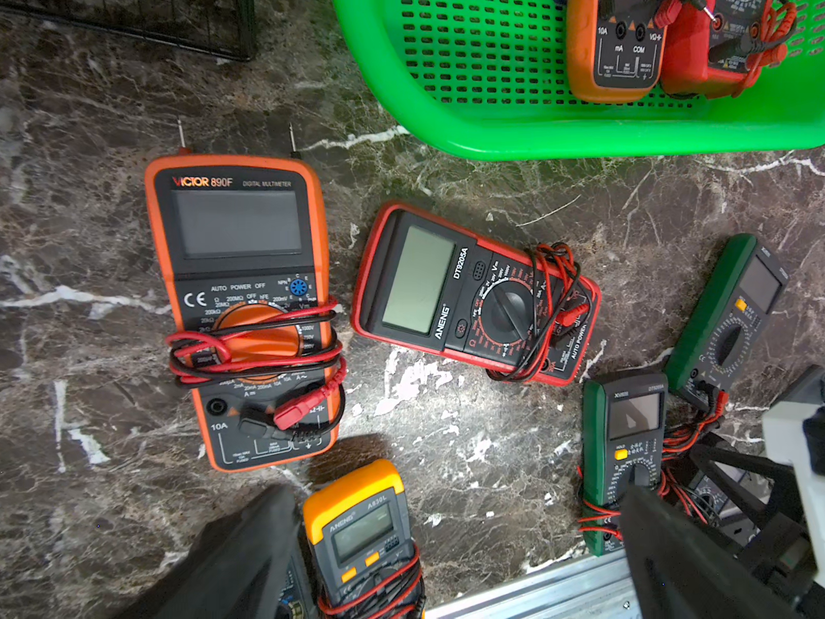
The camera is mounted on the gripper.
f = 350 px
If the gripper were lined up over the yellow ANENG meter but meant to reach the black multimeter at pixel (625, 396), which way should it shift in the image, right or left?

Right.

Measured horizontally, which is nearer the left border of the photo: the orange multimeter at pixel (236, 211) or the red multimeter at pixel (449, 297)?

The orange multimeter.

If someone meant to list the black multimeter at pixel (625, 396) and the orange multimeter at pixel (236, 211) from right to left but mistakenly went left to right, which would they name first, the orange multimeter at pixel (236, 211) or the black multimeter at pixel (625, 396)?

The orange multimeter.

